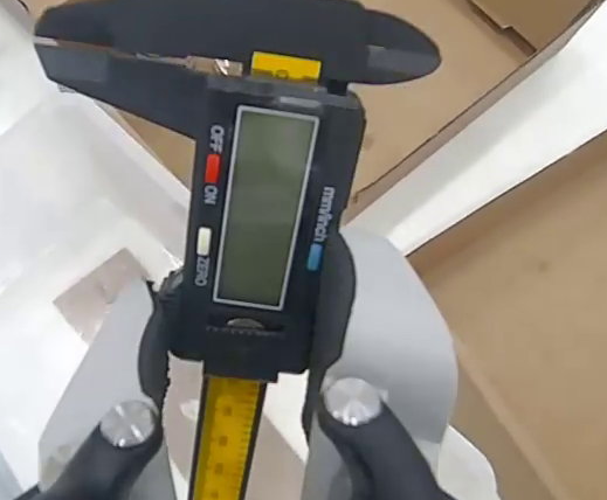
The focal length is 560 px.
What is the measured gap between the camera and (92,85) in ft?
0.395

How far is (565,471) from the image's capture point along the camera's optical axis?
13.58 inches

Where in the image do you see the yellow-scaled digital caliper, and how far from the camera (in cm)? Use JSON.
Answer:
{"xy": [260, 212], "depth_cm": 11.3}

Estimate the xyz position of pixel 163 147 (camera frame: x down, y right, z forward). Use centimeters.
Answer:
(-7.1, -9.7, 39.0)

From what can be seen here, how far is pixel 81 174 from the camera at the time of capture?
333mm

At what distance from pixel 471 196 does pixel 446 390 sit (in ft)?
1.083

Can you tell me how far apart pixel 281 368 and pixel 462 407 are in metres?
0.223

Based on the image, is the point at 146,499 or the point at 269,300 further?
the point at 269,300

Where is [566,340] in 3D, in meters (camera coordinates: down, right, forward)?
(0.059, 0.170, 0.374)

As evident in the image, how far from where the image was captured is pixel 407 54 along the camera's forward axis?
0.123m

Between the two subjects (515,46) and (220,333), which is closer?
(220,333)

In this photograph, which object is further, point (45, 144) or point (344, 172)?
point (45, 144)

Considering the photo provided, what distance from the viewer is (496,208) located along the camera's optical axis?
13.75 inches

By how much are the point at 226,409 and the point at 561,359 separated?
0.998 ft

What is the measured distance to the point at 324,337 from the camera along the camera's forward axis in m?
0.107

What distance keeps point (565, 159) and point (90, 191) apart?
0.295 metres

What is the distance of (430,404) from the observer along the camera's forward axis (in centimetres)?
9.3

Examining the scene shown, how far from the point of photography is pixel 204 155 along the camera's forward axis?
10.9 centimetres
